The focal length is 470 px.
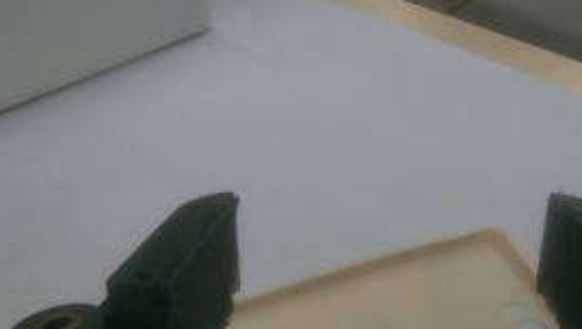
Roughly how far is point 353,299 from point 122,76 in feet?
0.876

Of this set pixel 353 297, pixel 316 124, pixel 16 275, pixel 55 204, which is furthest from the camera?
pixel 316 124

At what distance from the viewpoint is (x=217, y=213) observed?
0.087 m

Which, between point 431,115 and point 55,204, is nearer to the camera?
point 55,204

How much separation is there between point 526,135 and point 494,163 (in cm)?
4.4

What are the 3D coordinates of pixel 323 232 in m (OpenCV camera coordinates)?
(0.019, 0.038, 0.263)

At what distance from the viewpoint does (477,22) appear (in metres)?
1.968

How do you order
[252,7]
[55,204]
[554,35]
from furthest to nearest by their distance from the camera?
[554,35] > [252,7] > [55,204]

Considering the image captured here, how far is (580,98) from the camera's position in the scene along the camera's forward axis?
13.83 inches

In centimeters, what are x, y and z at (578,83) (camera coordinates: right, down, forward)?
(26.3, -7.5, 40.5)

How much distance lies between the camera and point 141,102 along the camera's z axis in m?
0.364

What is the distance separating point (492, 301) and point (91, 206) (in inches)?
8.97

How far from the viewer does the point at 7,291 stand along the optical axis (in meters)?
0.245

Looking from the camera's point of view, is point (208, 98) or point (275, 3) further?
point (275, 3)

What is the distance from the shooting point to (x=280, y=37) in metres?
0.436

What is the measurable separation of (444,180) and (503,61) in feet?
0.698

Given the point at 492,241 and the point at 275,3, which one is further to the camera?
the point at 275,3

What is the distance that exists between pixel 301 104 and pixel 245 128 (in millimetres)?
48

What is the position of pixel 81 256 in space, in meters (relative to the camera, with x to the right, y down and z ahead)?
(-0.109, 0.049, 0.259)

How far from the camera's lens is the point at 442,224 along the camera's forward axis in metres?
0.263

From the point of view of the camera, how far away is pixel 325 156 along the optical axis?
31.2 centimetres

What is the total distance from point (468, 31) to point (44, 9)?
380mm

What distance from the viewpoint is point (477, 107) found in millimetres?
348
